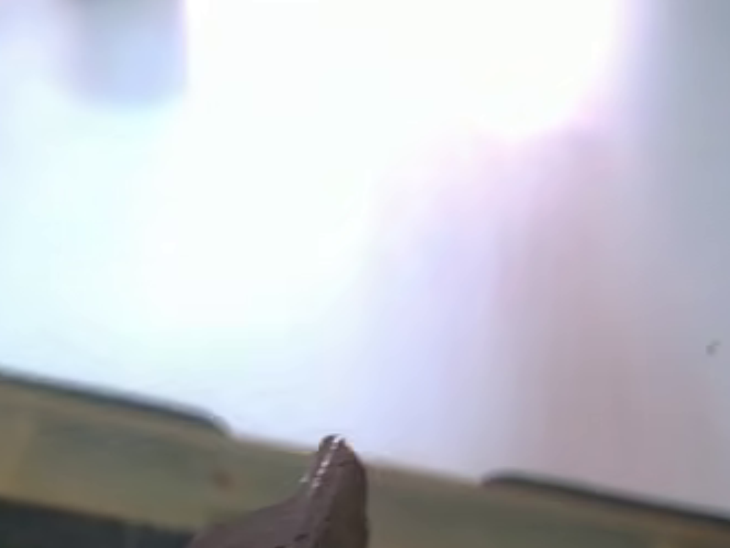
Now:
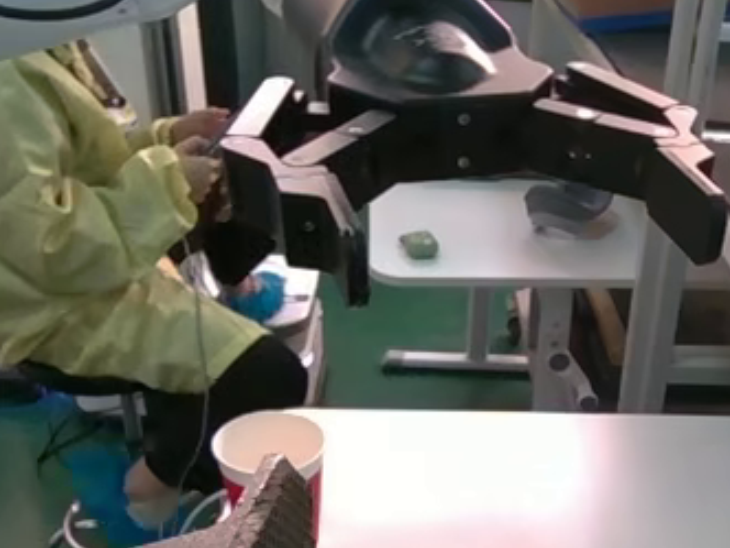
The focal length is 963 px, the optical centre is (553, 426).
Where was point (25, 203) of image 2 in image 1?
out of view
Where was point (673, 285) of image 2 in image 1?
out of view
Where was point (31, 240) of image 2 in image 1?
out of view
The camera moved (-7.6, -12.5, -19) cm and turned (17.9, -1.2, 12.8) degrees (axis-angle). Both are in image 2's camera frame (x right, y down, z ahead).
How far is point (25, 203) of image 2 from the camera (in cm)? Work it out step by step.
In image 1: out of view, so can't triangulate
Estimated depth ≈ 144.5 cm
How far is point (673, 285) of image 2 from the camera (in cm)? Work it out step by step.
In image 1: out of view, so can't triangulate
Estimated depth ≈ 116.6 cm
